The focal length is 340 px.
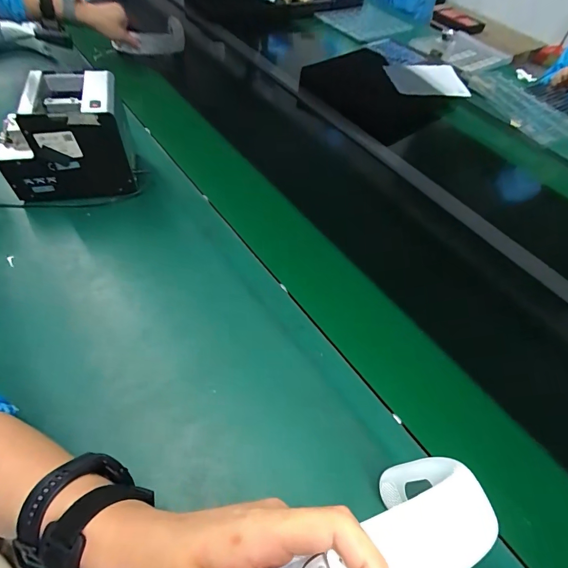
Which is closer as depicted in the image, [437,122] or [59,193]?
[59,193]

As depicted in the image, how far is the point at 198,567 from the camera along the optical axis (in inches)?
6.80

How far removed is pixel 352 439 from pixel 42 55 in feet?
3.541

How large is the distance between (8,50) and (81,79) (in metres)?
0.487

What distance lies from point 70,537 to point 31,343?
0.337m

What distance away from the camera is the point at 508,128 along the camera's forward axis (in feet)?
3.426

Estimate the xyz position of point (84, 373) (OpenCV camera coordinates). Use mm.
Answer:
(-260, 118, 449)

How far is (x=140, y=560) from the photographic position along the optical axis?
18.7 cm

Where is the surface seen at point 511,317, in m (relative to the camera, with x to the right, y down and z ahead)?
(0.477, 0.072, 0.712)

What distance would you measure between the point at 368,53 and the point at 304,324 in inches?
38.94

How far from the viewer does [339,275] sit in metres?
0.713

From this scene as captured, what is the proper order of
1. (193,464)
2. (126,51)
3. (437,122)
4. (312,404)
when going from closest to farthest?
1. (193,464)
2. (312,404)
3. (126,51)
4. (437,122)

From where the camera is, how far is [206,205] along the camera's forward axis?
646mm

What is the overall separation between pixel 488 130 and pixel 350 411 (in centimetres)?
107.3

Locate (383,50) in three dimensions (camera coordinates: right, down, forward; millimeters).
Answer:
(335, -782, 1199)

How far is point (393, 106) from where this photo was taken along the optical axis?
1064mm

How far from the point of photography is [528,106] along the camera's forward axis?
3.698 feet

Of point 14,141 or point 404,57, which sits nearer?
point 14,141

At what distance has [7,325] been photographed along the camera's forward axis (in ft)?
1.556

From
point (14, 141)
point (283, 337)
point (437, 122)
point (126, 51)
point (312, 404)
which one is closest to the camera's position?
point (312, 404)

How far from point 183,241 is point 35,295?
0.741 feet

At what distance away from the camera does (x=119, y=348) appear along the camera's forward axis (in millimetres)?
469

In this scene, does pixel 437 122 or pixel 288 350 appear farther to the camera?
pixel 437 122
